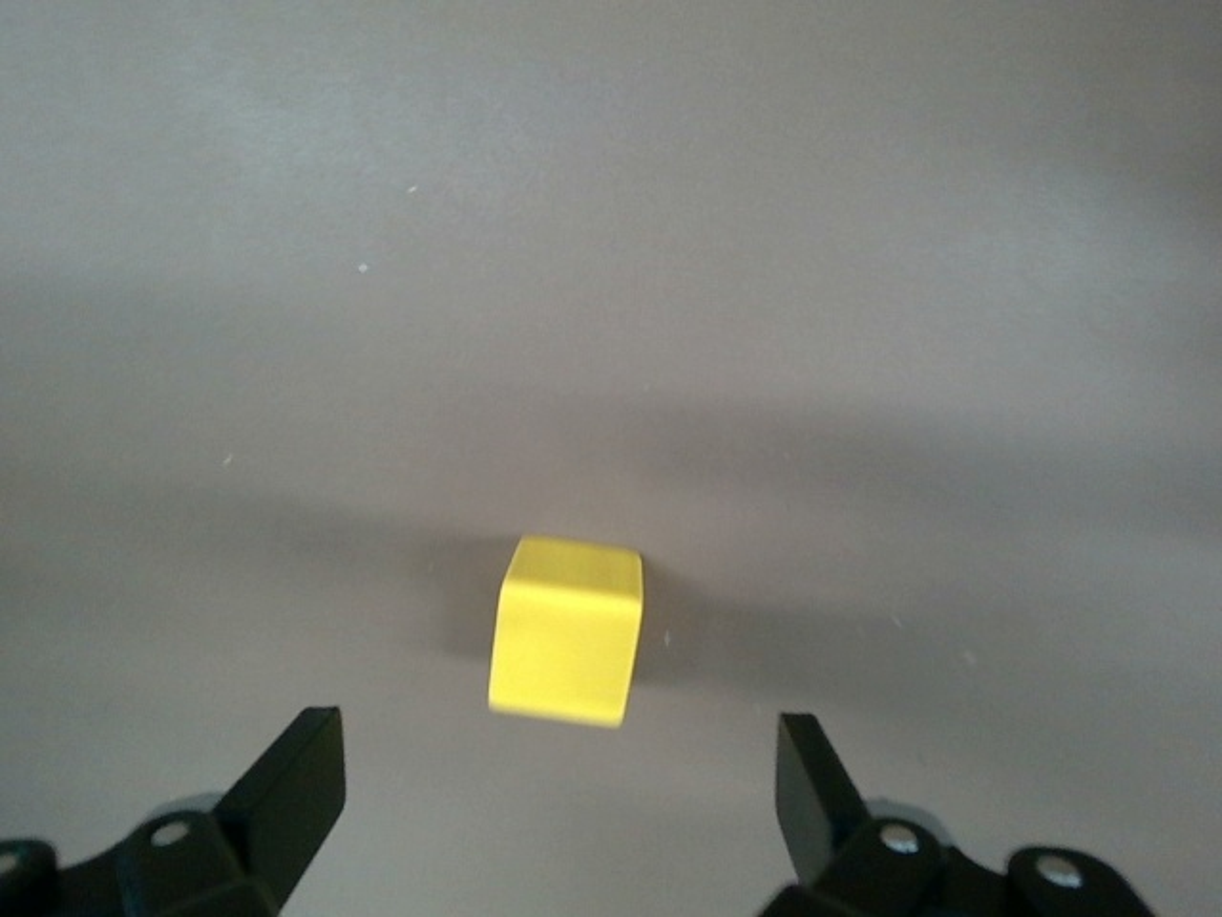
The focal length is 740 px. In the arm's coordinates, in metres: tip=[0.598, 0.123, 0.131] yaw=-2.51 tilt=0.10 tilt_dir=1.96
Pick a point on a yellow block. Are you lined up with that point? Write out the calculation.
Yellow block: pixel (569, 606)
Where the gripper would land: (592, 541)
Offset right in the image ≈ -0.007 m
Offset up in the image ≈ -0.010 m
Image right, in the arm's axes = (cos(yaw), sin(yaw)) = (cos(-2.51), sin(-2.51)) = (-0.807, -0.590)
Image up, in the arm's axes = (-sin(yaw), cos(yaw)) = (0.590, -0.807)
Move = offset right · image right + offset up · image up = -0.007 · (-0.807, -0.590) + (-0.010) · (0.590, -0.807) = (0.000, 0.012) m
Goal = tip + move = (0.598, 0.123) + (0.000, 0.012) = (0.598, 0.135) m
Distance to move = √(0.000² + 0.012²) = 0.012 m
Lined up (within 0.02 m)? 0.012 < 0.02, so yes
